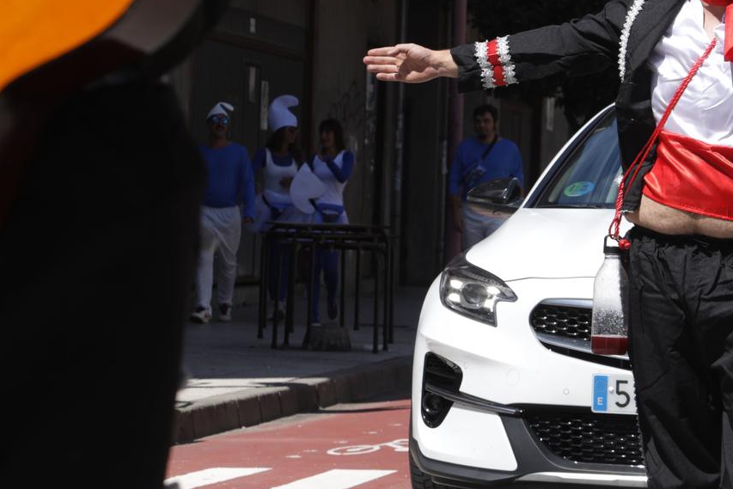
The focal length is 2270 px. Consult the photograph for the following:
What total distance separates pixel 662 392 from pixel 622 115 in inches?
30.8

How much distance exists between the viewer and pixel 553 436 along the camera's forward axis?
7.55m

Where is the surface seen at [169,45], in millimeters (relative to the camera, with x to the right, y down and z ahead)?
(-180, -182, 2072)

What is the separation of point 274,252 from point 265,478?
23.3 ft

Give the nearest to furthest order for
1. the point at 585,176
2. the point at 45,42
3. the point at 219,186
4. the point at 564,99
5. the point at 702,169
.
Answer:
the point at 45,42, the point at 702,169, the point at 585,176, the point at 219,186, the point at 564,99

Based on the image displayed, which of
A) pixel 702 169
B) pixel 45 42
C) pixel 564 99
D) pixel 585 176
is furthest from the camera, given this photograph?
pixel 564 99

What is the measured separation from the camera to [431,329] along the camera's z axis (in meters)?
7.86

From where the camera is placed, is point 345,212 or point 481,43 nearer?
point 481,43

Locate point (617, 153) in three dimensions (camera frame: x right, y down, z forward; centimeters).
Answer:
(97, -35, 878)

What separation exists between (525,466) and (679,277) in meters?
1.62

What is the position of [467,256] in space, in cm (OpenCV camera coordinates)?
(36, 4, 807)

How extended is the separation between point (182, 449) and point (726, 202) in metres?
5.58

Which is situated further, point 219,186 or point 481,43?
point 219,186

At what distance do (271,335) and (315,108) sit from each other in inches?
333

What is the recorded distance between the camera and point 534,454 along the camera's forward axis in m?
7.53

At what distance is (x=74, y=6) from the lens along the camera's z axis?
6.66 feet

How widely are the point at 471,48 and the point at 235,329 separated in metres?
13.0

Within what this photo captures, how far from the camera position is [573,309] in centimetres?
757

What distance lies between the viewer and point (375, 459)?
424 inches

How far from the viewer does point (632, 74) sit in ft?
20.4

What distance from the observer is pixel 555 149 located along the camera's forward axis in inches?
1534

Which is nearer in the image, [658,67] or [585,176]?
[658,67]

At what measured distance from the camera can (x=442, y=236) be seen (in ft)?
101
